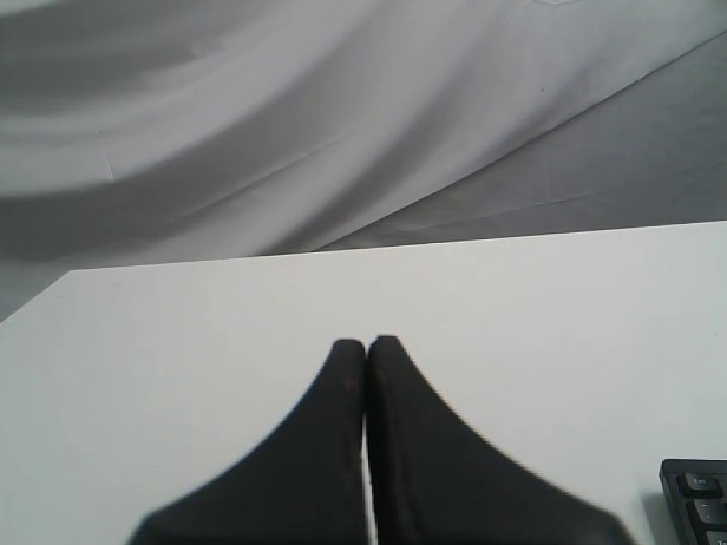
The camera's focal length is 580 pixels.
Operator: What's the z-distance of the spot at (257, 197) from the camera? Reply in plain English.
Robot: Maybe 1181 mm.
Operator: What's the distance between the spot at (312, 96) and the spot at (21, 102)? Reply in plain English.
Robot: Around 531 mm.
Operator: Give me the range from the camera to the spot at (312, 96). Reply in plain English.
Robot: That's 1079 mm.
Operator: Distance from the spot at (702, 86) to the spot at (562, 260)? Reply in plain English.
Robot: Roughly 697 mm in a straight line.
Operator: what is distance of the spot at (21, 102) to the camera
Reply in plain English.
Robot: Close to 1061 mm.
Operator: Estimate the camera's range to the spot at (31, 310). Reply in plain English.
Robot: It's 624 mm away.
